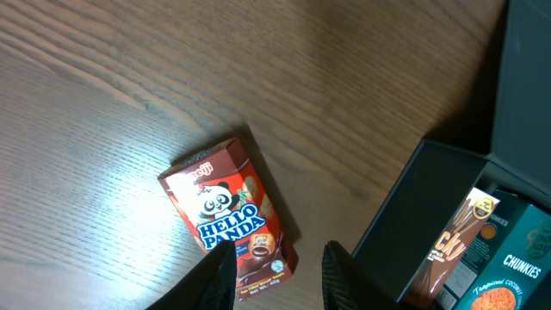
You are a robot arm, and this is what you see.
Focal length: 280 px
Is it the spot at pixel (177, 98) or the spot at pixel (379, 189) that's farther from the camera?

The spot at pixel (379, 189).

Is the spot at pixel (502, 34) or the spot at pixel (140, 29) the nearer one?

The spot at pixel (140, 29).

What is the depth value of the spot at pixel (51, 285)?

0.280 m.

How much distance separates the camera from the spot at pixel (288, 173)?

0.285 m.

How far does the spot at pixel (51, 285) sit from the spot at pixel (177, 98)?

0.231 m.

